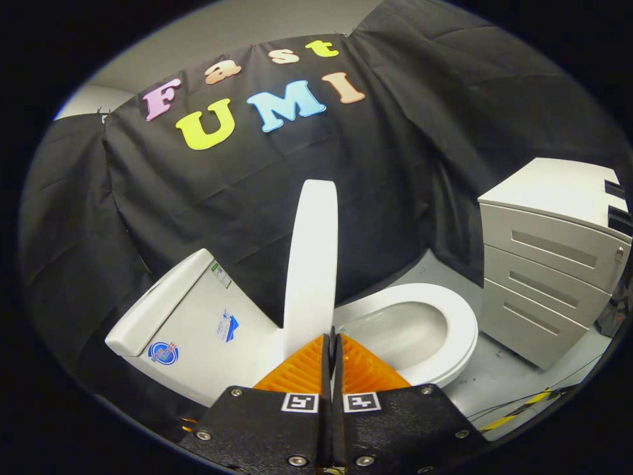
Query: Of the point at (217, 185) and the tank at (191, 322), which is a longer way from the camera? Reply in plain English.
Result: Comparing the point at (217, 185) with the tank at (191, 322), the object at greater depth is the point at (217, 185).
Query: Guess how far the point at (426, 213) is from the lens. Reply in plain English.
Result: The z-distance from the camera to the point at (426, 213) is 117.3 cm.
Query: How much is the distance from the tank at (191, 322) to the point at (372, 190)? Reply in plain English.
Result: The straight-line distance between the tank at (191, 322) and the point at (372, 190) is 105.4 cm.
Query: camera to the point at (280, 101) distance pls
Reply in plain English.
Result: The depth at the point at (280, 101) is 94.4 cm.
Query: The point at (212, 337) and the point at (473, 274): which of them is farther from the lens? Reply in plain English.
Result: Of the point at (212, 337) and the point at (473, 274), the one farther from the camera is the point at (473, 274).
